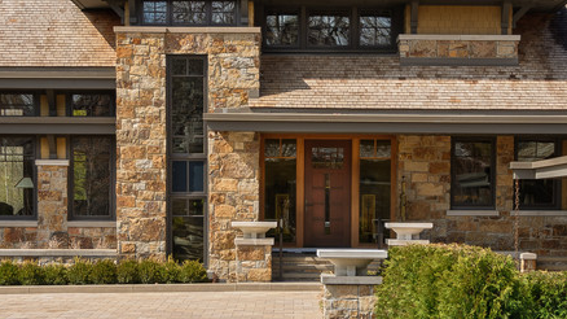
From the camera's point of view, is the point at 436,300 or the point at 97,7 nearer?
the point at 436,300

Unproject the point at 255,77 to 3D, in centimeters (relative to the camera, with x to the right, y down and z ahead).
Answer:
(-58, -170, 1812)

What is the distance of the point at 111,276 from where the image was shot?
1715 cm

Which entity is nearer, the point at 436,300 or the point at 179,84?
the point at 436,300

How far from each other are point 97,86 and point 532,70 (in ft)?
31.2

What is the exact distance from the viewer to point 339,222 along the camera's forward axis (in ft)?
63.4

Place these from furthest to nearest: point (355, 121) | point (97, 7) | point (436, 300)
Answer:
1. point (97, 7)
2. point (355, 121)
3. point (436, 300)

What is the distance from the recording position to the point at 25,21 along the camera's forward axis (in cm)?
2096

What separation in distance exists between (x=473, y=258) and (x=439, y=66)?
11.7 meters

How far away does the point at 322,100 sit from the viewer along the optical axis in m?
18.1

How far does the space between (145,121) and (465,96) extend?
6.67 metres

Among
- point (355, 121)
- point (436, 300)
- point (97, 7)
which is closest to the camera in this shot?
point (436, 300)

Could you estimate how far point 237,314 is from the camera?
13968 millimetres

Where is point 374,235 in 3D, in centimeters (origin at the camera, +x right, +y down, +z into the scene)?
(194, 160, 1909)

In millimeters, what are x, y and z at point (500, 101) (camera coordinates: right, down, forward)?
(4487, -1206, 18413)

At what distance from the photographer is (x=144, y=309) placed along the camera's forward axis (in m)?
14.5

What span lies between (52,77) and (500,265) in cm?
1283

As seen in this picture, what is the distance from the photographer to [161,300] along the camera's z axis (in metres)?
15.7

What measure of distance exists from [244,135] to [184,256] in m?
2.84

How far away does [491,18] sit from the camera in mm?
19540

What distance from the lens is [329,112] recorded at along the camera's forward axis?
1788cm

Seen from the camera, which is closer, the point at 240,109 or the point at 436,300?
the point at 436,300

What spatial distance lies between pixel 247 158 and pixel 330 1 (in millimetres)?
4163
